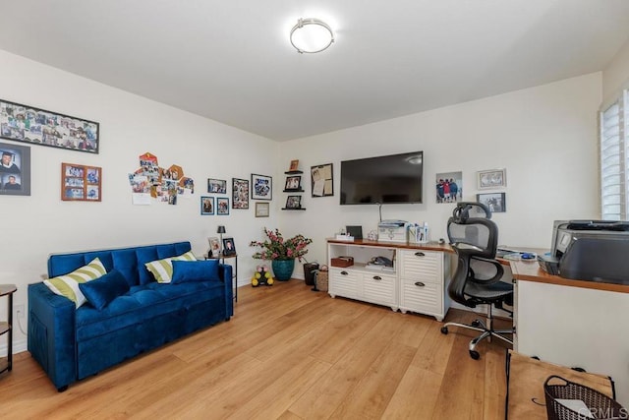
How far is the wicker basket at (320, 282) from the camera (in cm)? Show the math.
Edges: (322, 270), (321, 291)
Physical size ~ 32.0 cm
Size in the image = sqrt((322 - 321)**2 + (291 - 270)**2) = 21 px
Focal length ~ 260 px
Depth = focal length * physical size / size in the image = 260 * 32.0 / 21 = 396.2 cm
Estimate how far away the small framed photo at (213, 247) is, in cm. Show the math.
Edges: (214, 236), (214, 258)
Physical size ~ 30.0 cm
Size in the image = 258 - 236 = 22 px
Depth = focal length * physical size / size in the image = 260 * 30.0 / 22 = 354.5 cm
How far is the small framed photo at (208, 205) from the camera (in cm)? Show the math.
Edges: (207, 196), (207, 215)
Physical size ~ 27.7 cm
Size in the image = 215 - 196 = 19 px
Depth = focal length * physical size / size in the image = 260 * 27.7 / 19 = 379.1 cm
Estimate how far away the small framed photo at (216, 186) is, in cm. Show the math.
Edges: (207, 186), (227, 186)
Physical size ~ 29.4 cm
Size in the image = 227 - 207 = 20 px
Depth = focal length * physical size / size in the image = 260 * 29.4 / 20 = 382.2 cm
